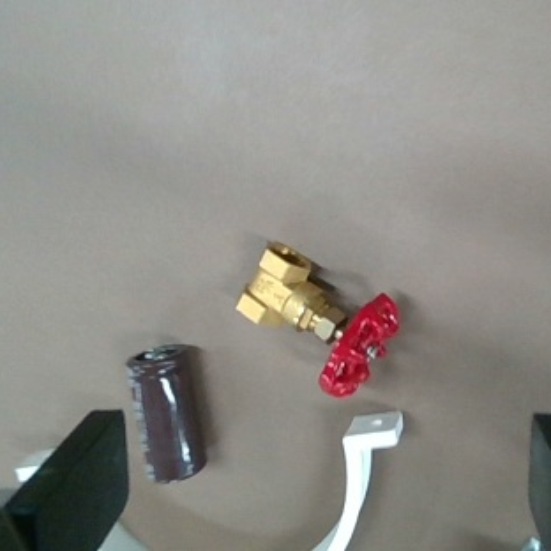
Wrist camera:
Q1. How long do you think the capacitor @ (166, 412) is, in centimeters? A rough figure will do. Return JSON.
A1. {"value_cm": 6}

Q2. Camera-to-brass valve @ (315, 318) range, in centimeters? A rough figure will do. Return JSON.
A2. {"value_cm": 32}

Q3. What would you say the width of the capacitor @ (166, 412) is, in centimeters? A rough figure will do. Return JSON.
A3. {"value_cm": 3}

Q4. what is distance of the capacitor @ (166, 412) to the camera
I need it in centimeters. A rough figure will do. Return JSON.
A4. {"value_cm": 33}

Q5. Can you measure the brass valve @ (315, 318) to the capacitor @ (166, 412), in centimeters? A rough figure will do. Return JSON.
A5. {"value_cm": 9}

